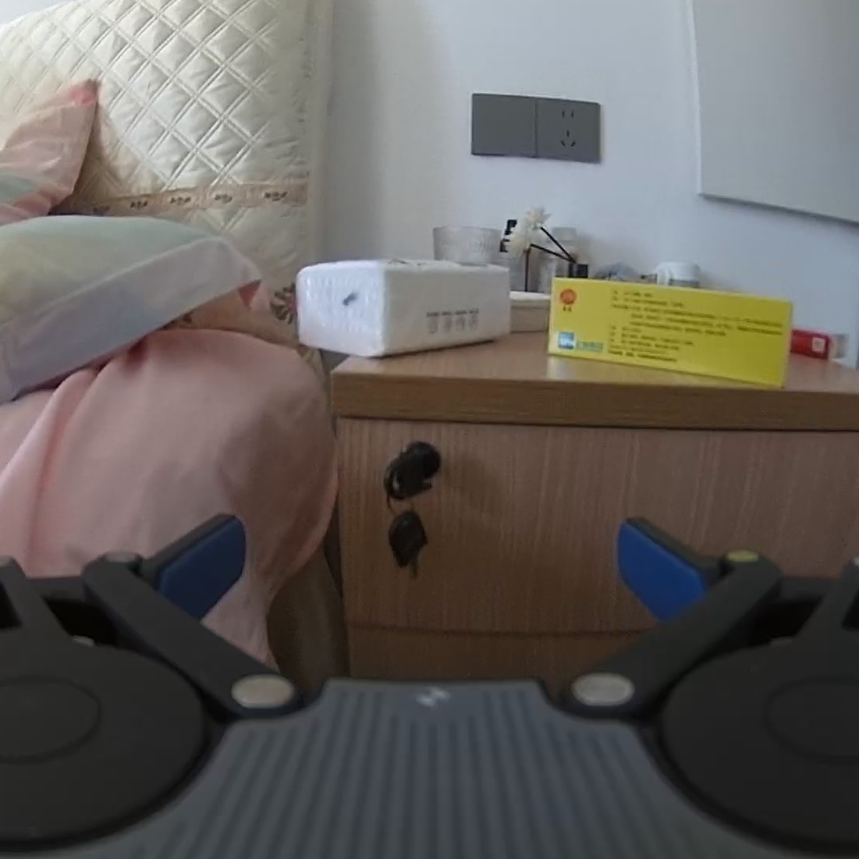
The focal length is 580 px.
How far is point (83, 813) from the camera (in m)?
0.03
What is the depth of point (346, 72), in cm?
68.1
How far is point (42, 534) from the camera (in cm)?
18.2
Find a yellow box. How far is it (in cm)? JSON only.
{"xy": [686, 330], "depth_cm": 33.0}
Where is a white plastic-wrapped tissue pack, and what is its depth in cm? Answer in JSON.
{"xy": [366, 309], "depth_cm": 34.8}
